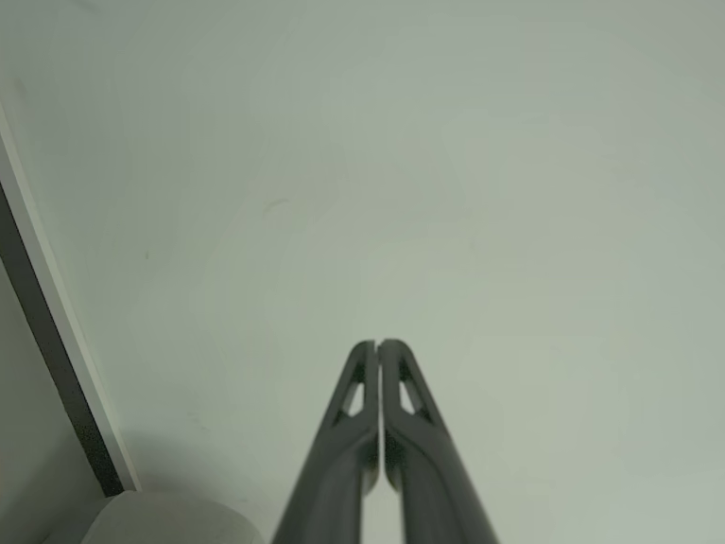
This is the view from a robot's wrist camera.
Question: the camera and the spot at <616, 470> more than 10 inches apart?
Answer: yes

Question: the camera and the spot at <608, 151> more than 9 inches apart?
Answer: yes

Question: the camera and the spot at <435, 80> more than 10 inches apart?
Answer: yes

